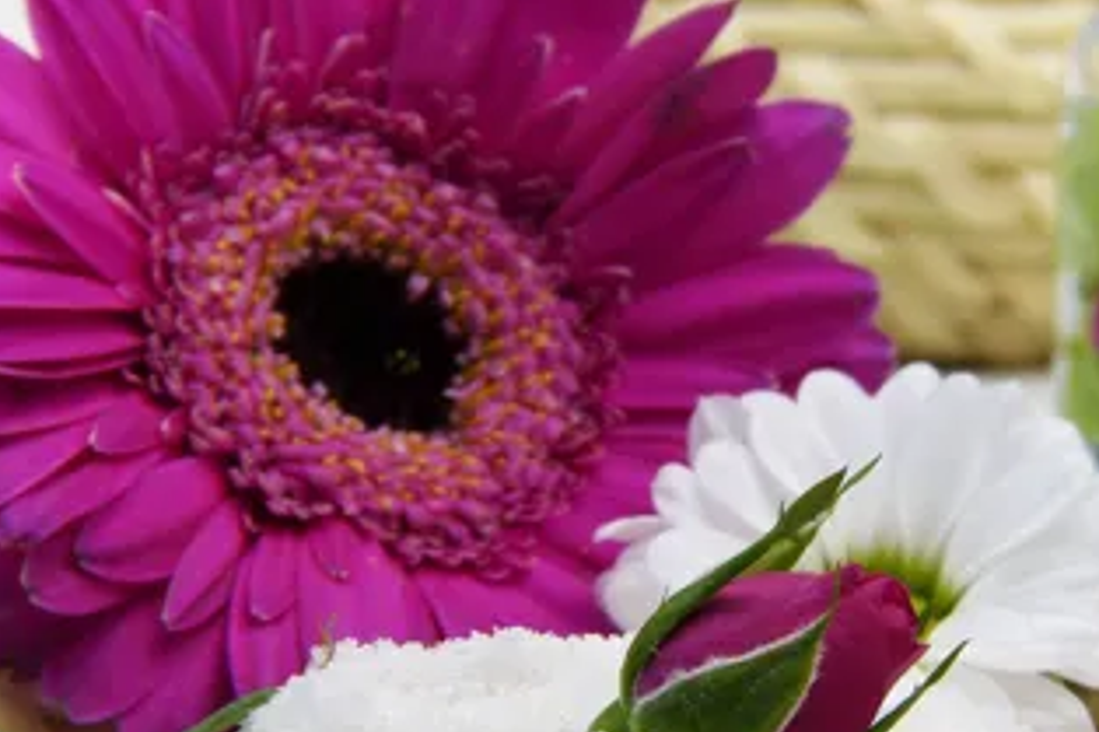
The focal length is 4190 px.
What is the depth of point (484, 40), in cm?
36.9
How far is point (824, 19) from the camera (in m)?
0.479
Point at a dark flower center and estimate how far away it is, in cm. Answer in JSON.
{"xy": [379, 344], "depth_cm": 37.6}
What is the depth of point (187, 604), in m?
0.348
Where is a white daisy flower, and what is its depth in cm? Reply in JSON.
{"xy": [918, 527], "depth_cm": 35.4}
